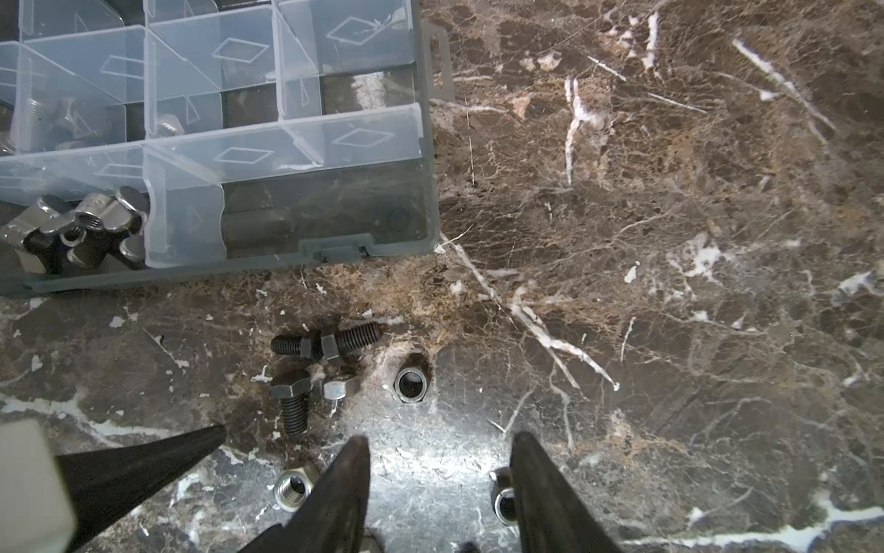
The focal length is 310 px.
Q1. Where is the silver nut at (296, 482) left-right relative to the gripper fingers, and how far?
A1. 9.3 centimetres to the left to line up with the silver nut at (296, 482).

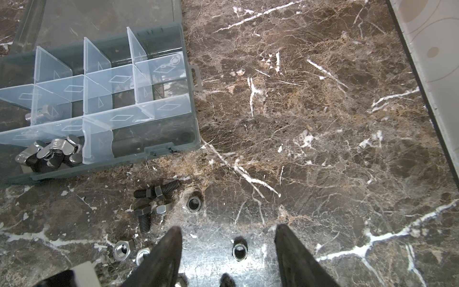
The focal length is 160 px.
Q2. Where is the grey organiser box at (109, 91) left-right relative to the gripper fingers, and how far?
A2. 21.2 centimetres to the left to line up with the grey organiser box at (109, 91).

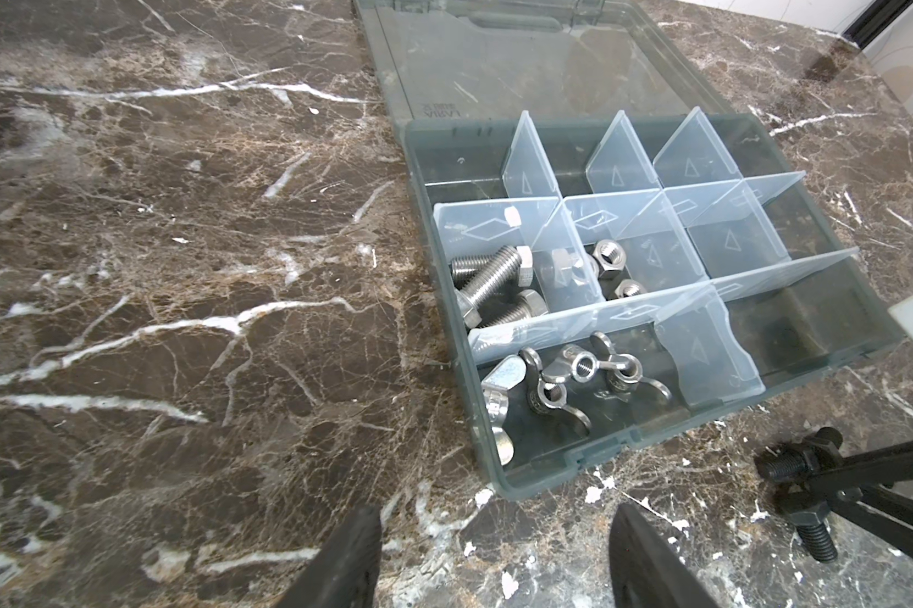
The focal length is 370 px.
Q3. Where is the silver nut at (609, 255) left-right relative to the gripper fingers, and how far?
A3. 8.5 centimetres to the right to line up with the silver nut at (609, 255).

